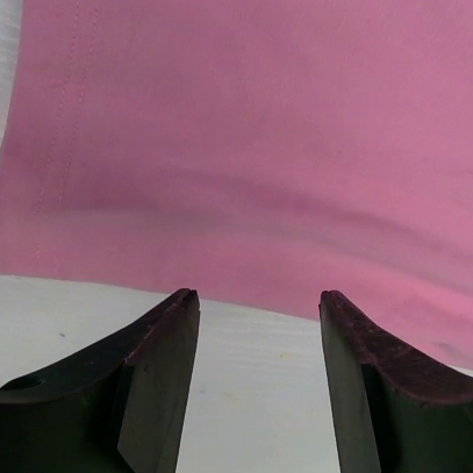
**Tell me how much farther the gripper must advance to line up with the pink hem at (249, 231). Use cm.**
Approx. 6.1cm.

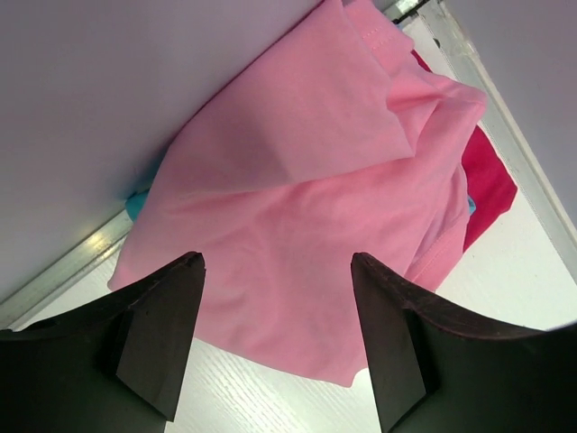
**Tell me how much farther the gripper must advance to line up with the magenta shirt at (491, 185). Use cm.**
Approx. 14.8cm.

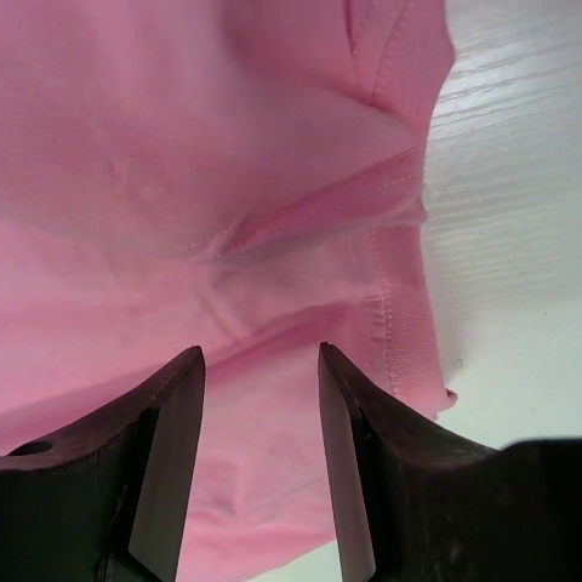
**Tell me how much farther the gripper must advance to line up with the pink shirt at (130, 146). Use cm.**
Approx. 3.7cm.

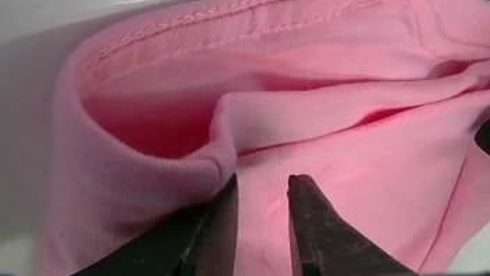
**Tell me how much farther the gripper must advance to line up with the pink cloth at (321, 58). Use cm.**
Approx. 2.7cm.

